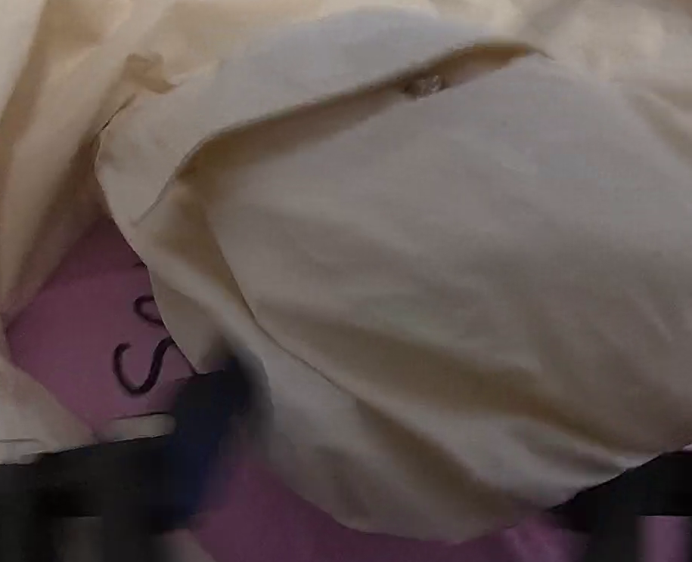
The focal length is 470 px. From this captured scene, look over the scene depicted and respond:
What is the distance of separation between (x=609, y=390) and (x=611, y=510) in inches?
0.89

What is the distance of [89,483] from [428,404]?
0.215 ft

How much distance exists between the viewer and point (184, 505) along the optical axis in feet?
0.22

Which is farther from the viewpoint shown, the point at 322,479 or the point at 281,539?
the point at 281,539

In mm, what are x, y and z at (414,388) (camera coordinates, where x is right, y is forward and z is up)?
(13, 91, -22)

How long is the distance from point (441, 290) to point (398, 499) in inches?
1.82

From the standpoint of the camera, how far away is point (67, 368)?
16.8 cm

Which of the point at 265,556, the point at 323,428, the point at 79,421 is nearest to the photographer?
the point at 323,428

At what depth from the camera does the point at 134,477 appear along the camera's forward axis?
6.8cm

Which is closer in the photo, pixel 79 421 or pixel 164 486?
pixel 164 486

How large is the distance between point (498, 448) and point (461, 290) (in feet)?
0.10

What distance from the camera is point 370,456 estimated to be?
9.2cm

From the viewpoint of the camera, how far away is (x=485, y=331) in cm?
8.3

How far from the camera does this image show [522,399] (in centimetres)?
8.2

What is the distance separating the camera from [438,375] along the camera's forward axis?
3.48 inches

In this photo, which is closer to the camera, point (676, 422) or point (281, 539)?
point (676, 422)

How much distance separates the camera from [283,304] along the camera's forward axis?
0.10m

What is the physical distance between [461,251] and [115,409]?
0.14m

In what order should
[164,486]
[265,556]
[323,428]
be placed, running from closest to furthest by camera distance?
[164,486] → [323,428] → [265,556]

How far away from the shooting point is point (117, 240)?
207mm

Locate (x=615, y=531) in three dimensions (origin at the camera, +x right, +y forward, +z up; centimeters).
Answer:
(4.1, 5.6, -4.1)

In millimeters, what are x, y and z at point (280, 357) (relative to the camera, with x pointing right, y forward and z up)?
(-14, 102, -17)
